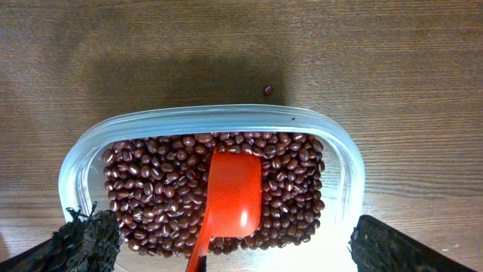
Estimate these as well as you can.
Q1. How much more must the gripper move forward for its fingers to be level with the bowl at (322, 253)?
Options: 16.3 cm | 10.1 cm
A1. 10.1 cm

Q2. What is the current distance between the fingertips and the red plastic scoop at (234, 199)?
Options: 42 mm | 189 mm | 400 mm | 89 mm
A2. 42 mm

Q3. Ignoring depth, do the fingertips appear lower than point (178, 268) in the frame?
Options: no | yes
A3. no

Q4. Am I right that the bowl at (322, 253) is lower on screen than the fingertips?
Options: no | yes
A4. yes

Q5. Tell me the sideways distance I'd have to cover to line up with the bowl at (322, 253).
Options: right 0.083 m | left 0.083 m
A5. right 0.083 m

